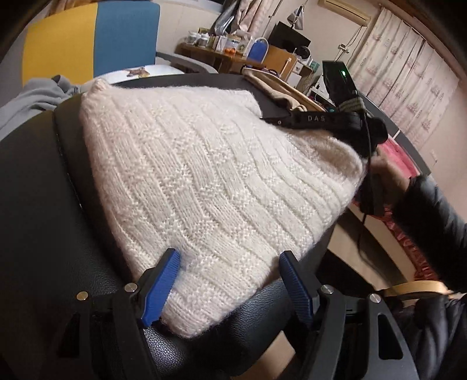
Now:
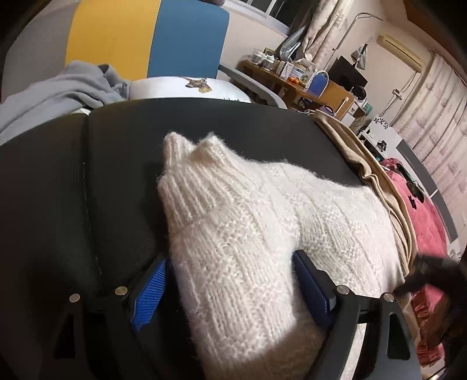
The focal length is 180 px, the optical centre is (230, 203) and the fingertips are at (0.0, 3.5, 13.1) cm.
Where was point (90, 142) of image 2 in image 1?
[60, 130]
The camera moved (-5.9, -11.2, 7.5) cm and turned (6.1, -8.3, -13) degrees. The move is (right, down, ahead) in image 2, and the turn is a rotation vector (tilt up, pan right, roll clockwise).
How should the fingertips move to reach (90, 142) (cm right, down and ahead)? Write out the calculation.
In image 1: (60, 130)
Lens distortion: too large to triangulate
Depth: about 17.9 cm
Right of the camera: about -19.2 cm
Down from the camera: about -8.3 cm
Offset = (right, down, depth) - fingertips = (-19.2, -8.3, 17.9) - (0.0, 3.5, 13.1) = (-19.2, -11.8, 4.8) cm
Between the fingers? no
